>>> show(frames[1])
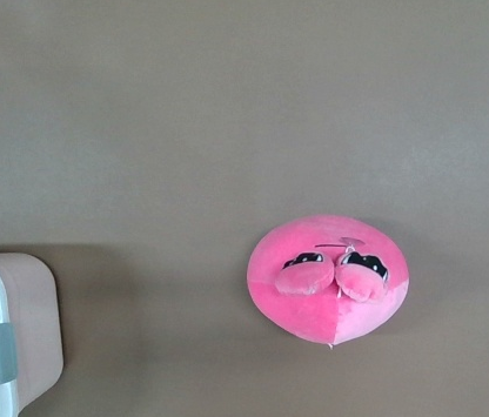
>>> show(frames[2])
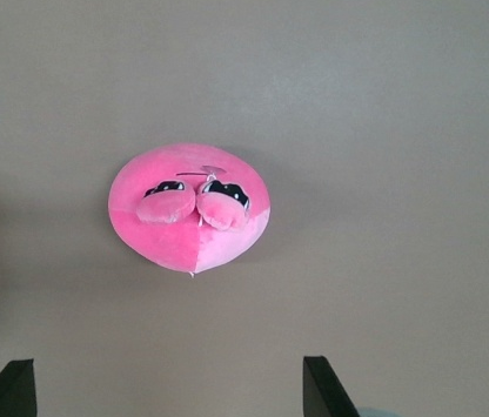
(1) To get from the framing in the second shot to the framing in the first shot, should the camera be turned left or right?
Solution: left
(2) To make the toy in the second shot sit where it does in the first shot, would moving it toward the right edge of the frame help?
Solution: yes
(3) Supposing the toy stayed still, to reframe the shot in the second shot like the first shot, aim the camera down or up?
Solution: up
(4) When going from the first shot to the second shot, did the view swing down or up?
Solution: down
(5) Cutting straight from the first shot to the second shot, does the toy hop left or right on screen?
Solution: left
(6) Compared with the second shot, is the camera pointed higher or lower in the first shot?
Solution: higher
